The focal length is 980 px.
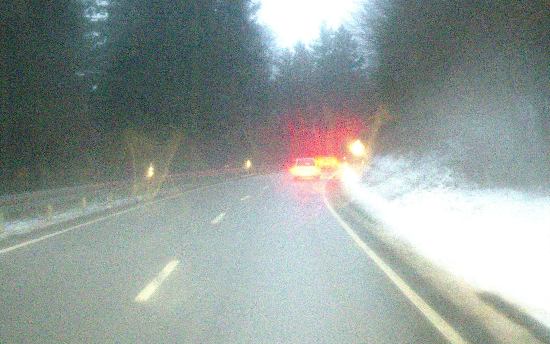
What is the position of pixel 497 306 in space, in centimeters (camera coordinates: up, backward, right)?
(-136, -978, 224)

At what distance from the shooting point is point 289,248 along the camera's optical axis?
1672 centimetres

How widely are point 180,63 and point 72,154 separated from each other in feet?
79.2

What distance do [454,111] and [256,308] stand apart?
97.5 ft

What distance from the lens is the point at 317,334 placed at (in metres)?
8.60

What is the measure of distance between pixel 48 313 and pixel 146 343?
1.88 m

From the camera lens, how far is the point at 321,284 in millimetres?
11834

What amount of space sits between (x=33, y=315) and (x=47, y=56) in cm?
2937

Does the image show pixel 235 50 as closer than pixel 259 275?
No

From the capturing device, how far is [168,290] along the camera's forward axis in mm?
11381

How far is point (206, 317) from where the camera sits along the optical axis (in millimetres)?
9355

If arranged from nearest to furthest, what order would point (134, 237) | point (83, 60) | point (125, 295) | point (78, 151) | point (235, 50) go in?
point (125, 295), point (134, 237), point (83, 60), point (78, 151), point (235, 50)

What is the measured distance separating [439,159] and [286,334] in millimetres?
29982

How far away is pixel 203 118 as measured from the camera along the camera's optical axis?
63411 millimetres

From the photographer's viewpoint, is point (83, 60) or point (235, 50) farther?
point (235, 50)

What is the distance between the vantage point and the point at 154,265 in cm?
1382

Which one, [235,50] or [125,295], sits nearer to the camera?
[125,295]

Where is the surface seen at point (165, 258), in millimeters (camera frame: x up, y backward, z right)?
(-1366, -15097, -1661)

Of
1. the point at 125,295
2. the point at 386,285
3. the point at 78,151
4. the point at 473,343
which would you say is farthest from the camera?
the point at 78,151

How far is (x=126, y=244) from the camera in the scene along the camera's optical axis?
1705 centimetres

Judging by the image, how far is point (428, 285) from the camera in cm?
1210

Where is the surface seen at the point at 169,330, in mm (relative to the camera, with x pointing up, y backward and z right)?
(-1421, -8677, -913)

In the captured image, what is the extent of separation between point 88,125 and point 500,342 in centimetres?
3657
